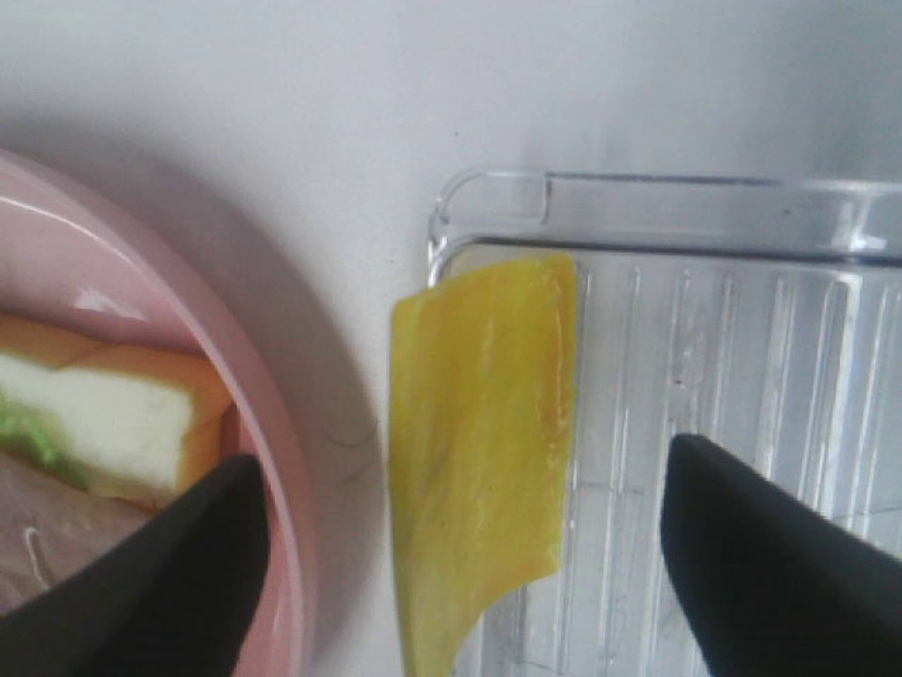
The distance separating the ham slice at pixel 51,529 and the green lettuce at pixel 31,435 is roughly 2.4 centimeters.
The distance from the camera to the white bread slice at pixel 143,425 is 16.7 centimeters.
